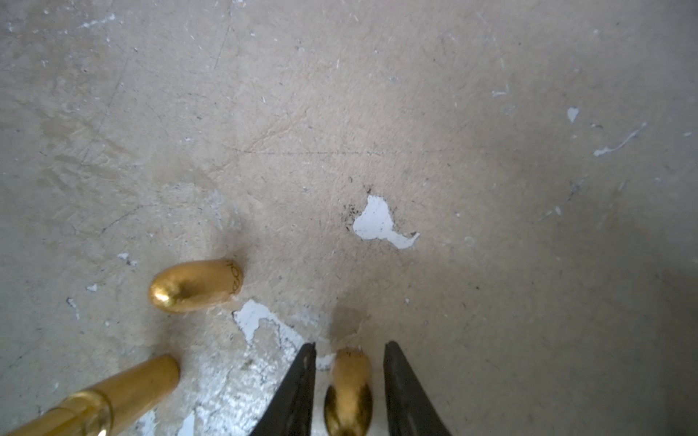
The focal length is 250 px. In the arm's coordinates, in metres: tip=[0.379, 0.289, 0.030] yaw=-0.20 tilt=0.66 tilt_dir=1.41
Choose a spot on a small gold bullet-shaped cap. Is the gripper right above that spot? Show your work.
Small gold bullet-shaped cap: at (349, 392)
Where the gripper would land: (350, 343)
Error right in the image ≈ 0.000 m
Error up in the image ≈ -0.007 m
Image right, in the arm's axes = (cos(yaw), sin(yaw)) = (cos(-0.20), sin(-0.20)) = (0.980, -0.199)
Image up, in the arm's axes = (-sin(yaw), cos(yaw)) = (0.199, 0.980)
Move = error right · image right + error up · image up = 0.000 · (0.980, -0.199) + (-0.007) · (0.199, 0.980) = (-0.001, -0.007) m
Goal = tip + move = (0.379, 0.289) + (-0.001, -0.007) = (0.378, 0.282) m
Distance to move = √((-0.001)² + (-0.007)²) = 0.007 m
Lined up (within 0.02 m)? 0.007 < 0.02, so yes
